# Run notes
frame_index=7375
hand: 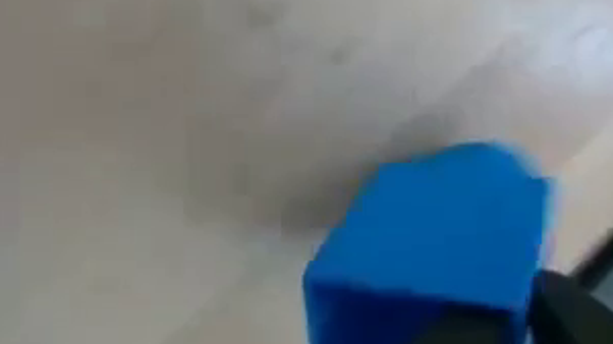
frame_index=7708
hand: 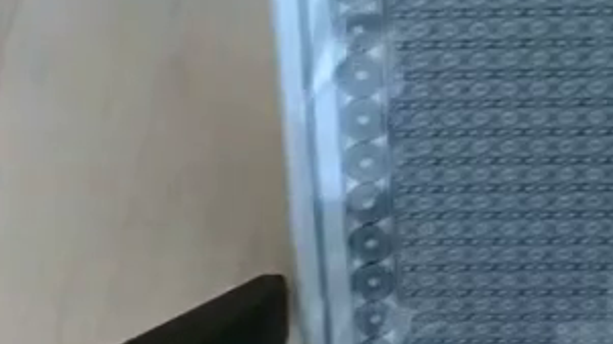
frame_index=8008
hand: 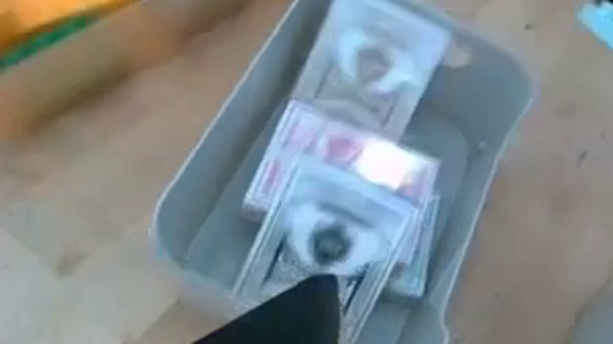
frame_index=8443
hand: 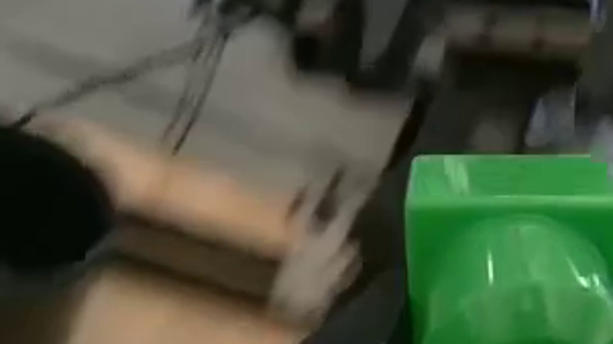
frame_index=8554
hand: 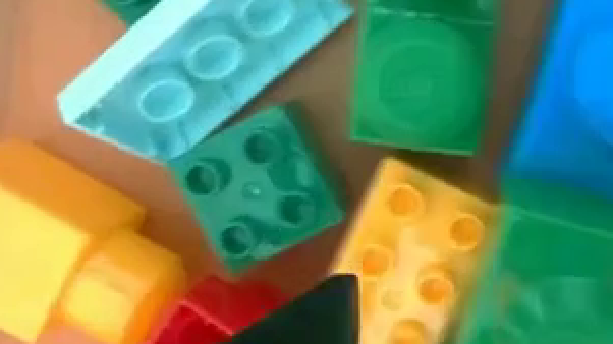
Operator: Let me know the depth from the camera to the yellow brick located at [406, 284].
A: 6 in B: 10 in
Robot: A
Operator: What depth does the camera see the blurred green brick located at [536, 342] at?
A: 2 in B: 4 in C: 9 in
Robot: B
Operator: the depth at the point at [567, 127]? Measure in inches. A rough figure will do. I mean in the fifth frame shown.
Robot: 5 in
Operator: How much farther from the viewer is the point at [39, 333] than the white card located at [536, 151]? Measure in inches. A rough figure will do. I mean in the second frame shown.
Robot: 2 in
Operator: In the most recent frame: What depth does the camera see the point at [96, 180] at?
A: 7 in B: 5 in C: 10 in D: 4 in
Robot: A
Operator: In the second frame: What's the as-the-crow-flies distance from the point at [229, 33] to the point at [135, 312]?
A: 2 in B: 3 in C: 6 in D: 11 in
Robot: A
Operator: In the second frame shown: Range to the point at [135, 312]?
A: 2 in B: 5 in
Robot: B
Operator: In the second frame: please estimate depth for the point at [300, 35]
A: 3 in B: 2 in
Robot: A
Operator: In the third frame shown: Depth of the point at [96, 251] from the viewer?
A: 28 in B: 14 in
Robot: B
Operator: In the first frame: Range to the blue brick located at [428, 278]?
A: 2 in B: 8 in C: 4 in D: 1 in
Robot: C
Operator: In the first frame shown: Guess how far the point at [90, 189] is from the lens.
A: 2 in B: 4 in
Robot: B
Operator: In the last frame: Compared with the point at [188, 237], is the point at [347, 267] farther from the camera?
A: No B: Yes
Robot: A
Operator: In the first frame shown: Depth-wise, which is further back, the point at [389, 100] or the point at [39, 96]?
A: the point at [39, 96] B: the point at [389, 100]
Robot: B
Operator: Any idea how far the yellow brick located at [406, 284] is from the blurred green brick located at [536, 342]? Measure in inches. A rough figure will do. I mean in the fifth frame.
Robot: 2 in
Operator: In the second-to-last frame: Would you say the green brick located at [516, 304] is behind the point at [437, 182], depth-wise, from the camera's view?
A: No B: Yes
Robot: A
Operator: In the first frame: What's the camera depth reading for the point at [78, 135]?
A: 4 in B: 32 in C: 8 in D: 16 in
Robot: A
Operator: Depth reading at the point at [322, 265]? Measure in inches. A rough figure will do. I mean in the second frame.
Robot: 3 in
